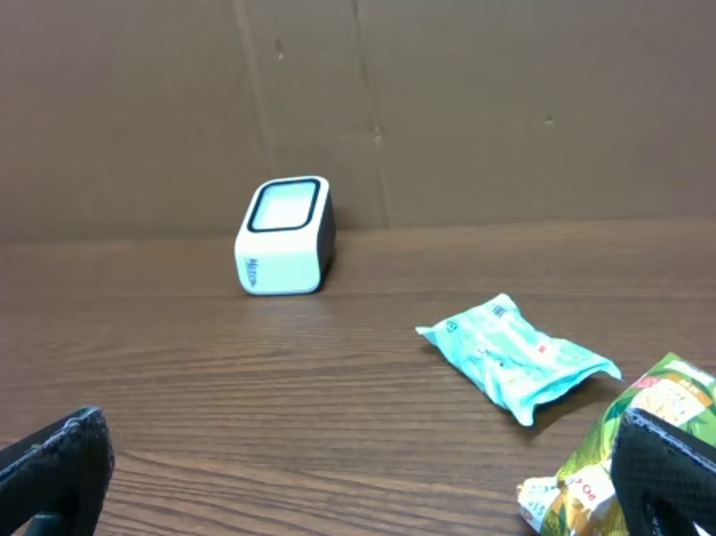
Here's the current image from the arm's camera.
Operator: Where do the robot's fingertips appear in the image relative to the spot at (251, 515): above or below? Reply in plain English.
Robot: In the image, the robot's fingertips are above the spot at (251, 515).
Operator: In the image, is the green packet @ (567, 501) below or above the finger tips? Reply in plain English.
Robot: In the image, the green packet @ (567, 501) is below the finger tips.
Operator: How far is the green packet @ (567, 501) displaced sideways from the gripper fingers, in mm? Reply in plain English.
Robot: Relative to the jaws, the side-to-side position of the green packet @ (567, 501) is 94 mm right.
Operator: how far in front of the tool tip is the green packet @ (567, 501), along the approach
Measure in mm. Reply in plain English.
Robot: To be level with the green packet @ (567, 501), the gripper must still advance 93 mm.
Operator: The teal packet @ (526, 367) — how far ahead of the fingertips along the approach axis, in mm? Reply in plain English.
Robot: The along-axis distance from the fingertips to the teal packet @ (526, 367) works out to 213 mm.
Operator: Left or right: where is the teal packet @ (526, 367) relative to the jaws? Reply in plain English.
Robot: Measured against the claw, the teal packet @ (526, 367) lies right.
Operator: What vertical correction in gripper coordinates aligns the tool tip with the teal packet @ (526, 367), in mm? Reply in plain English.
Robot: The up/down move of the end effector in its own frame that lines it up with the teal packet @ (526, 367) is 148 mm down.
